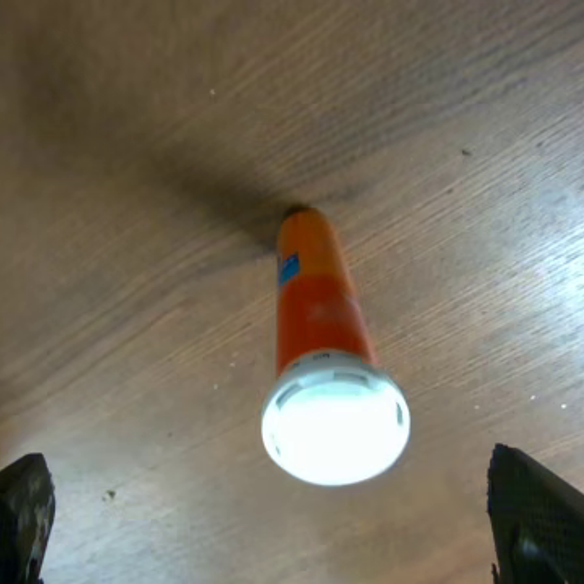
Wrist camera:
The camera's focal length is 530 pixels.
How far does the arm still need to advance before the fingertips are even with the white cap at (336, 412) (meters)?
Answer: 0.025
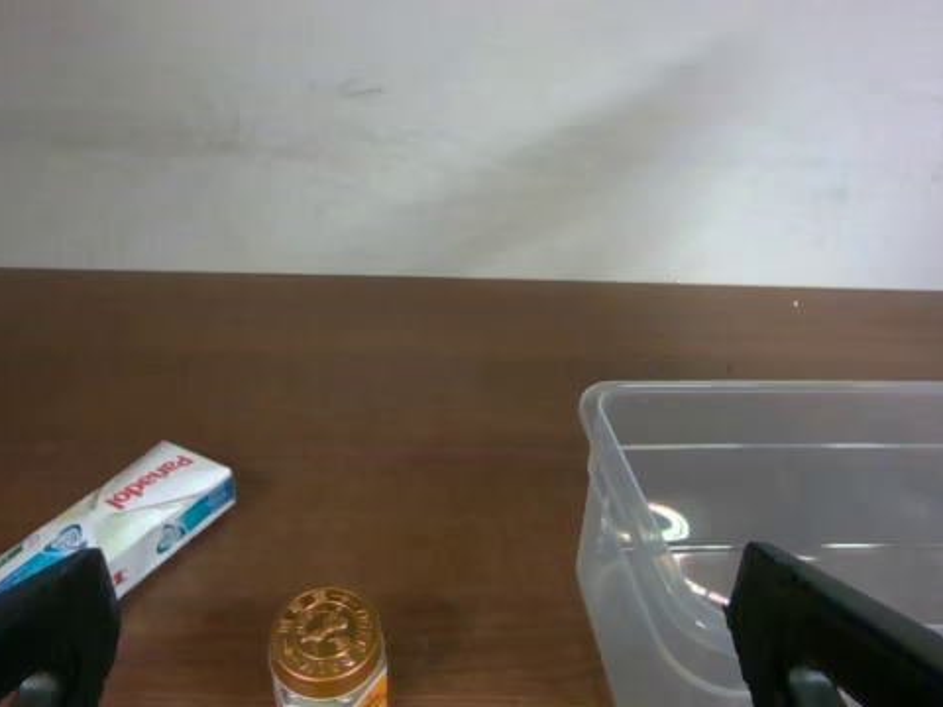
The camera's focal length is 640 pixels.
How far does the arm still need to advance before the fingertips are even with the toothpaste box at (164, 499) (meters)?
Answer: 0.177
